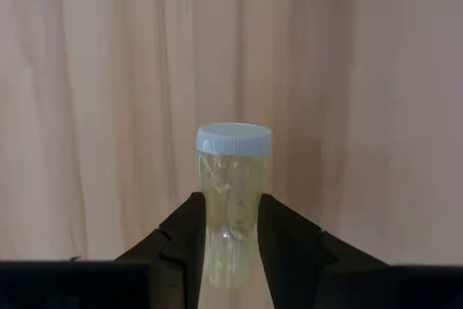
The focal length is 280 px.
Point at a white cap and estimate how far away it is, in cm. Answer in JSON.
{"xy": [224, 138], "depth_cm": 10.9}
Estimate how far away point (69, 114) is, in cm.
14.6
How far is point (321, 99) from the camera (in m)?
0.125
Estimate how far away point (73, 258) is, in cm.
15.9
